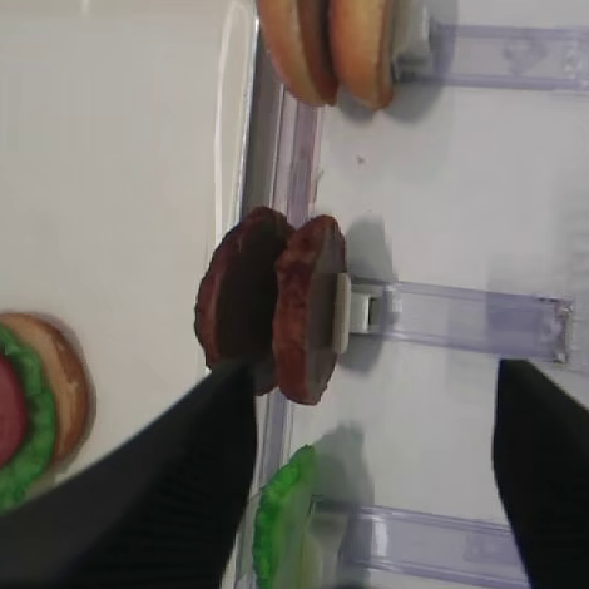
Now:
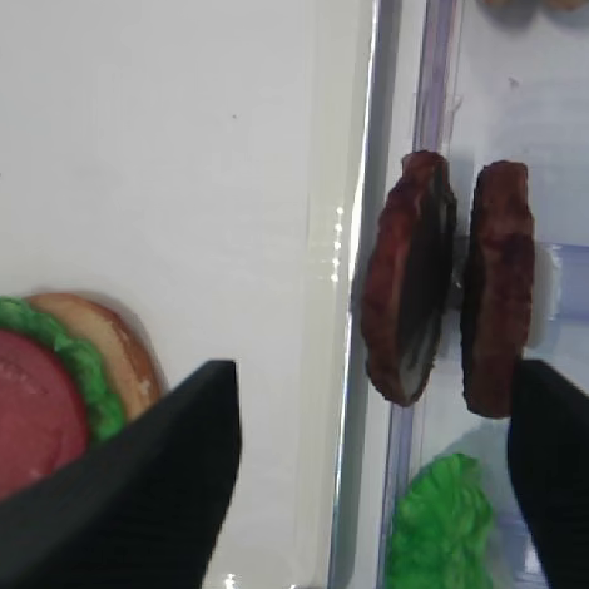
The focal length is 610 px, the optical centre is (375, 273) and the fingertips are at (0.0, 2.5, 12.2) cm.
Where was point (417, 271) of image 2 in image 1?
[242, 290]
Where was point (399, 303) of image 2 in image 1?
[215, 310]
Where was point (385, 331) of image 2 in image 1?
[207, 330]
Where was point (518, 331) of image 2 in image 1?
[296, 331]
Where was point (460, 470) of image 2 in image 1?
[304, 457]
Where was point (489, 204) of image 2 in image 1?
[290, 243]
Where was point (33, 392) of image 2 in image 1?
out of view
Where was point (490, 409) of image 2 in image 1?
[293, 392]
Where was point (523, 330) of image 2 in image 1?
[299, 330]
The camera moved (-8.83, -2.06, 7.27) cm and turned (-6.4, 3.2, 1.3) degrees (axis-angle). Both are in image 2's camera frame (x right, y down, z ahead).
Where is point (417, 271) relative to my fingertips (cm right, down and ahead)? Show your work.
Same point in image 1: (242, 290)
Lens distortion: small
Corrected for the turn = (242, 290) rotated by (6.4, -3.2, -1.3) degrees = (205, 225)
Parallax in x = 205 - 417 = -212 px
Pixels from centre = 205 - 375 = -170 px
Depth = (focal length · move right - pixels from centre · move ahead) / parallax = (610 · (-8.83) - (-170) · 7.27) / (-212) = (-5386.3 - (-1235.9)) / (-212) = -4150.4 / (-212) = 19.6 cm
Right of the camera = (x - centre x) · depth / focal length = (417 - 375) · 19.6 / 610 = 1.3 cm
Down from the camera = (y - centre y) · depth / focal length = (271 - 273) · 19.6 / 610 = -0.1 cm
From the fingertips = (right, down, depth) - fingertips = (1.3, -0.1, 19.6) - (0.0, 2.5, 12.2) = (1.3, -2.6, 7.4) cm
Would the fingertips close on that exact spot? no
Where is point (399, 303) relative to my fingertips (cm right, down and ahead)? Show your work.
Same point in image 1: (215, 310)
Lens distortion: small
Corrected for the turn = (215, 310) rotated by (6.4, -3.2, -1.3) degrees = (178, 246)
Parallax in x = 178 - 399 = -221 px
Pixels from centre = 178 - 375 = -197 px
Depth = (focal length · move right - pixels from centre · move ahead) / parallax = (610 · (-8.83) - (-197) · 7.27) / (-221) = (-5386.3 - (-1432.19)) / (-221) = -3954.11 / (-221) = 17.9 cm
Right of the camera = (x - centre x) · depth / focal length = (399 - 375) · 17.9 / 610 = 0.7 cm
Down from the camera = (y - centre y) · depth / focal length = (303 - 273) · 17.9 / 610 = 0.9 cm
From the fingertips = (right, down, depth) - fingertips = (0.7, 0.9, 17.9) - (0.0, 2.5, 12.2) = (0.7, -1.6, 5.7) cm
Would the fingertips close on that exact spot? no
